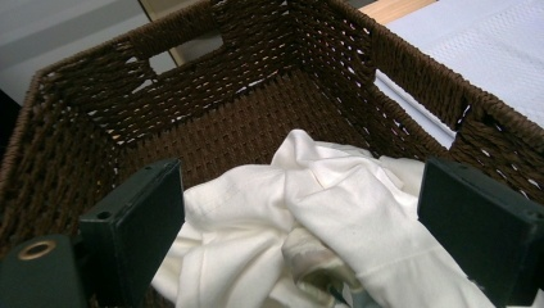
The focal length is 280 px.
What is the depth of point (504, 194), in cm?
6.8
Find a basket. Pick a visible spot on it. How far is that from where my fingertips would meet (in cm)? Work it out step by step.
Where the fingertips would meet: at (295, 172), depth ≈ 11.4 cm
Basket: at (212, 103), depth ≈ 33.8 cm
Forward = object depth - fingertip depth = 33.8 - 11.4 = 22.4 cm
Right of the fingertips ≈ -8.2 cm
Down from the fingertips ≈ -6.9 cm
Total distance = √(forward² + right² + down²) = √(22.4² + (-8.2)² + (-6.9)²) = 24.8 cm
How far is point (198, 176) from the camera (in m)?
0.289
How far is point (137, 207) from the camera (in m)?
0.066
